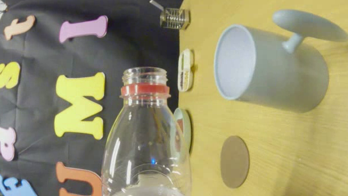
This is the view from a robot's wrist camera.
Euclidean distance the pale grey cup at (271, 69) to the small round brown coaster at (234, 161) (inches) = 9.3
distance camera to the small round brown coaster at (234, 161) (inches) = 11.6
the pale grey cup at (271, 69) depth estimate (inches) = 4.6
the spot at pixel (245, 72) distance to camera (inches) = 5.2
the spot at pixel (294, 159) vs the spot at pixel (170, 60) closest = spot at pixel (294, 159)
